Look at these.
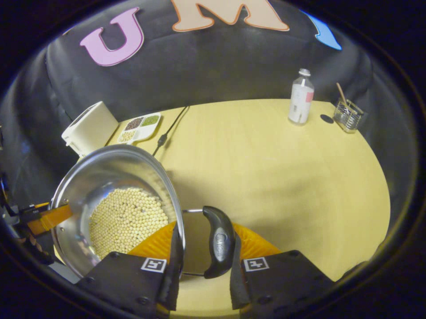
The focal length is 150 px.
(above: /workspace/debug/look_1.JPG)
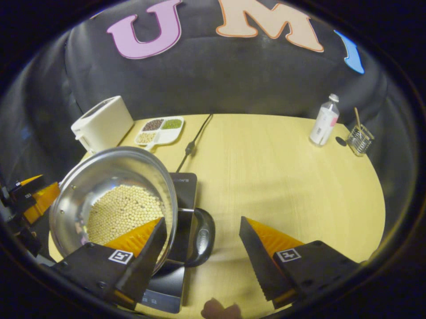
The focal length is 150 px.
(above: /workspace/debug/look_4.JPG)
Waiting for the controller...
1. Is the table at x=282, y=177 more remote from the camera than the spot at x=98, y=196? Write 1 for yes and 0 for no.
1
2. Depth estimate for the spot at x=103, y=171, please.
8.7 inches
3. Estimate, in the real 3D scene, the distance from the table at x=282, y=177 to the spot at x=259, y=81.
13.7 inches
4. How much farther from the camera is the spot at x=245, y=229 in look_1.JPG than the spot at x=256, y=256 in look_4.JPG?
1.0 inches
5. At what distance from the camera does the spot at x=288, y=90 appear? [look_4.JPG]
15.4 inches
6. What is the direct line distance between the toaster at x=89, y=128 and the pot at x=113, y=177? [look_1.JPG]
13.2 inches
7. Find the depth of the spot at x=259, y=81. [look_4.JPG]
15.1 inches
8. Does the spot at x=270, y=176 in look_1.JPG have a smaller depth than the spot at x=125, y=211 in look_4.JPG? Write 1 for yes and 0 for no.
0
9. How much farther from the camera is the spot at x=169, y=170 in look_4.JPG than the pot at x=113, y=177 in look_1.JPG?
5.6 inches
